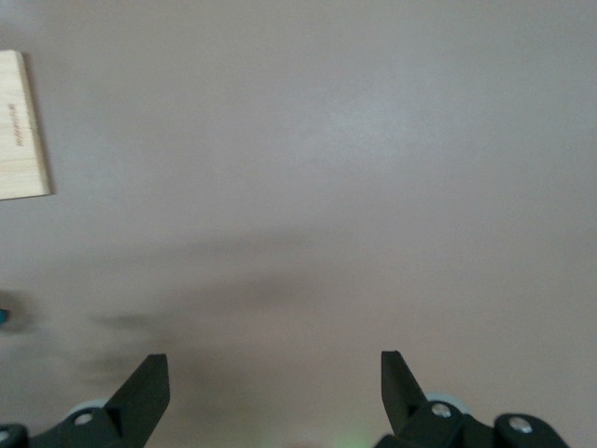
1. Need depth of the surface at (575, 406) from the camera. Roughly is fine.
66cm.
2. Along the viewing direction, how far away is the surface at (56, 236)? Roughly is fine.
65cm.
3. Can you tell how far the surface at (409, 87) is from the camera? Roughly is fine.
59cm.
